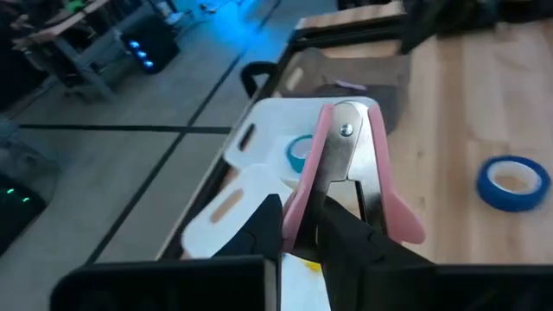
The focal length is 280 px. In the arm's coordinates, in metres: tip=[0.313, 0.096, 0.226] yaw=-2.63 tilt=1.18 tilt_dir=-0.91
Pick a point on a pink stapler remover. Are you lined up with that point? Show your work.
Pink stapler remover: at (347, 164)
Where the gripper would land if lowered vertically: (304, 207)
Error right in the image ≈ 0.020 m
Error up in the image ≈ 0.005 m
Image right, in the arm's axes = (cos(yaw), sin(yaw)) = (cos(-2.63), sin(-2.63)) = (-0.872, -0.490)
Image up, in the arm's axes = (-sin(yaw), cos(yaw)) = (0.490, -0.872)
Move = error right × image right + error up × image up = 0.020 × (-0.872, -0.490) + 0.005 × (0.490, -0.872) = (-0.015, -0.014) m
Goal = tip + move = (0.313, 0.096) + (-0.015, -0.014) = (0.298, 0.082) m
Distance to move = √((-0.015)² + (-0.014)²) = 0.021 m
Lined up (within 0.02 m)? 0.021 ≥ 0.02, so no
